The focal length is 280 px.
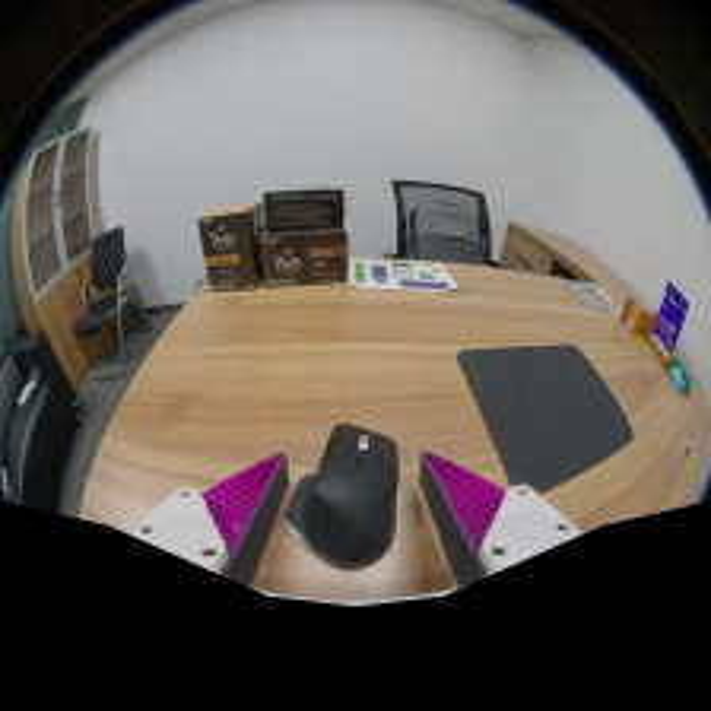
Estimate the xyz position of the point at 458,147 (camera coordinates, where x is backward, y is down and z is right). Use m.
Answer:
(-1.224, -1.238, 0.616)

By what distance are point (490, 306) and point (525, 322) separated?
2.74 inches

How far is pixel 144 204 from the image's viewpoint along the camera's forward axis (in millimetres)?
1278

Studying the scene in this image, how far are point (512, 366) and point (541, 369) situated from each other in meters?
0.049

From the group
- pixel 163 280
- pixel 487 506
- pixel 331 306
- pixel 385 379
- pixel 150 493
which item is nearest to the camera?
pixel 487 506

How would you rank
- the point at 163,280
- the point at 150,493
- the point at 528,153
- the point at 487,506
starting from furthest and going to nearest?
the point at 163,280
the point at 528,153
the point at 150,493
the point at 487,506

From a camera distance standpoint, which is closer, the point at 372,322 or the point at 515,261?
the point at 372,322

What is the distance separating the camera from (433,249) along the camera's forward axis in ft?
2.906

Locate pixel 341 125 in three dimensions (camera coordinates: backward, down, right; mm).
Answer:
(-1158, -1290, -83)

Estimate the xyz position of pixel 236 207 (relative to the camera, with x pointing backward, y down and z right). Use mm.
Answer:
(-390, -247, -201)

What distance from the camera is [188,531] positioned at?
67 mm

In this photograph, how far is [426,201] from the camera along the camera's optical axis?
893 millimetres

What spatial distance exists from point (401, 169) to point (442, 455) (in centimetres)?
162.4

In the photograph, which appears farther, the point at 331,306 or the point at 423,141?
the point at 423,141

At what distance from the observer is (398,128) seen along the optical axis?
46.08 inches

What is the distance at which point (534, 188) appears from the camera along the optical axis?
1327 millimetres

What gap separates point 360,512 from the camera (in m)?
0.155

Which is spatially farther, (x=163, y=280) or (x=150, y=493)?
(x=163, y=280)

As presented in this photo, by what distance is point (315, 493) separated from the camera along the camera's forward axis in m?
0.162

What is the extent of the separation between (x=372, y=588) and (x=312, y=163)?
1.736m

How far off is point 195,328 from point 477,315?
0.443m

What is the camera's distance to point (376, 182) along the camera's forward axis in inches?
55.00
